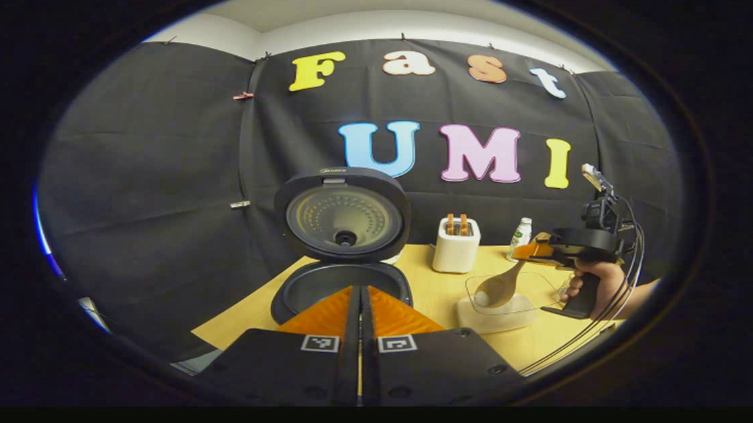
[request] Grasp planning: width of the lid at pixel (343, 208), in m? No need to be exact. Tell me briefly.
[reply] 0.24 metres wide.
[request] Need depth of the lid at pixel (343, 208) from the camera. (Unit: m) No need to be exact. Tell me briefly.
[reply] Roughly 0.39 metres.
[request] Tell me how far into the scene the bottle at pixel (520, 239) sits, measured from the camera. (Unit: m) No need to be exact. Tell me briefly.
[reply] That's 0.59 metres.
